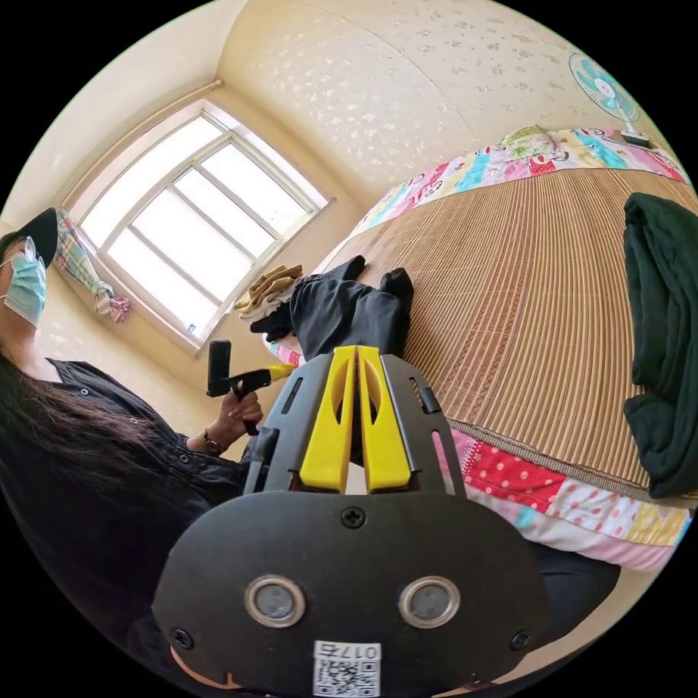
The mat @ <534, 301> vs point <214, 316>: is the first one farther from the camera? No
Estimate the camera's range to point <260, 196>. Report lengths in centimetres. 176.5 centimetres.
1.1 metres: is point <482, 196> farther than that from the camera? No
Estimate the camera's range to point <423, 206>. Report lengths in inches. 32.4 inches from the camera.
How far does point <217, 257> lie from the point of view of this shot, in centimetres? Close to 168.0 centimetres.
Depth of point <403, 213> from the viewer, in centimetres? I'd estimate 93.8 centimetres.
